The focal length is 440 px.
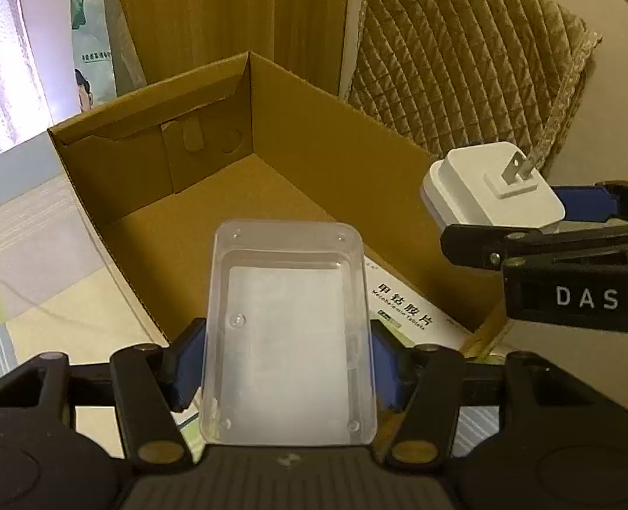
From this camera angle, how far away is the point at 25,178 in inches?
17.34

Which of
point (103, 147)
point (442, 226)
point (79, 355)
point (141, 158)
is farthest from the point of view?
point (141, 158)

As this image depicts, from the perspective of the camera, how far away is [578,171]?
63.4 cm

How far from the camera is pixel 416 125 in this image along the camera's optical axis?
744 millimetres

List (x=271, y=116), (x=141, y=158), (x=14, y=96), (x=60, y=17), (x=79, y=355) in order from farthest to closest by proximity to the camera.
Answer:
(x=14, y=96), (x=60, y=17), (x=271, y=116), (x=141, y=158), (x=79, y=355)

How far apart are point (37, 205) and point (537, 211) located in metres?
0.475

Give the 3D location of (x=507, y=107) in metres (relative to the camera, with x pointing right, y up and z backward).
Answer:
(0.304, 0.223, -0.599)

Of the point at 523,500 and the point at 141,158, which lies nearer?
the point at 523,500

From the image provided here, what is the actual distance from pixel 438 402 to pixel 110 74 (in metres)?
0.405

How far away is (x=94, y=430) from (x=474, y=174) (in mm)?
301

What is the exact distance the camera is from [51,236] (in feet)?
1.271

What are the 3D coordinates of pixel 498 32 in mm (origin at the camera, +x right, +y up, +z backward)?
(286, 331, -553)

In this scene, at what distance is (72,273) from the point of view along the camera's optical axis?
362 mm

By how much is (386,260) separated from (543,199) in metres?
0.208

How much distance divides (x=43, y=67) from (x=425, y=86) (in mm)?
1043

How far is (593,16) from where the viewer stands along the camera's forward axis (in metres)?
0.470

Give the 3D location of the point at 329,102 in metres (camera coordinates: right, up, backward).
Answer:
(0.014, 0.125, -0.342)

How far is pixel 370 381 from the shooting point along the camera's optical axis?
0.128m

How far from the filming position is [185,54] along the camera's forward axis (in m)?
0.607

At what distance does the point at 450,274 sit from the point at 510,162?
0.494 feet

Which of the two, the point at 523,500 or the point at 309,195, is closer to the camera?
the point at 523,500

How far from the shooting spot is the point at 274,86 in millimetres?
387

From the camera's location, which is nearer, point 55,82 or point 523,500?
point 523,500
